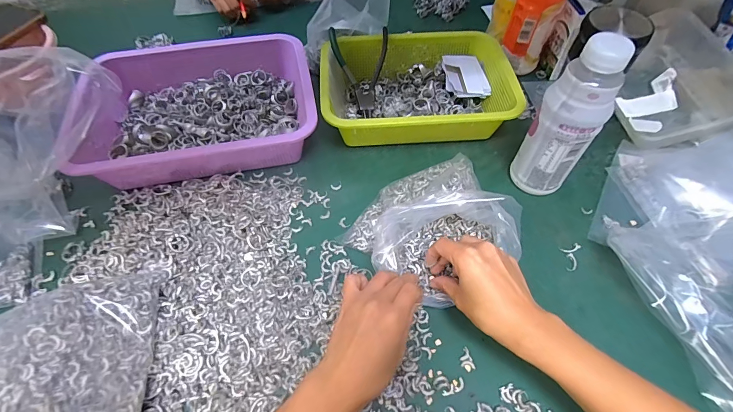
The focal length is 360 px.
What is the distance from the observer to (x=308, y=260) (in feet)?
1.375

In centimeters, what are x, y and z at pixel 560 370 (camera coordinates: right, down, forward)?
(14.9, 12.6, 27.5)

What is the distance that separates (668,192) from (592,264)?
14.6 cm

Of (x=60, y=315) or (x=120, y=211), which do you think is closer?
(x=60, y=315)

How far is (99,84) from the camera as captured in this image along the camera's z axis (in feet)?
1.345

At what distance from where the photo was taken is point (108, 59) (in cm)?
50.1

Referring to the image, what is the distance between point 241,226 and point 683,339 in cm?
48.0

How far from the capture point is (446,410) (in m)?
0.332

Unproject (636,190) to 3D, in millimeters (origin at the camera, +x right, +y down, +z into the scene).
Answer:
(349, -21, 464)

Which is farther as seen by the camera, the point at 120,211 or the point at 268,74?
the point at 268,74

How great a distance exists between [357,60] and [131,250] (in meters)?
0.407

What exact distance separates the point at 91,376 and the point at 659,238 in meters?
0.596

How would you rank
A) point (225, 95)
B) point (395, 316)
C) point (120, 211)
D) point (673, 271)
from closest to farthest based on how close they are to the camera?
point (395, 316) < point (673, 271) < point (120, 211) < point (225, 95)

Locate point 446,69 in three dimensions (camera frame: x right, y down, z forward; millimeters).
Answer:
(122, -207, 544)

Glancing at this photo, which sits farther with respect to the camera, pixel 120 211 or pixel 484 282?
pixel 120 211

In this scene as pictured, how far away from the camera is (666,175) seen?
0.457 metres

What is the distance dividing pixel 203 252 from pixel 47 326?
14.7cm

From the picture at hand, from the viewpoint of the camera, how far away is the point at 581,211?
1.504 ft

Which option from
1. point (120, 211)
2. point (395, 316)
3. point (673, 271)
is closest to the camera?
point (395, 316)

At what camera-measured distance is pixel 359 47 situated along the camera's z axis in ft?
1.824

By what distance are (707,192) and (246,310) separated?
551 millimetres

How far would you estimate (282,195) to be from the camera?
464 millimetres

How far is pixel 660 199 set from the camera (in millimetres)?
445
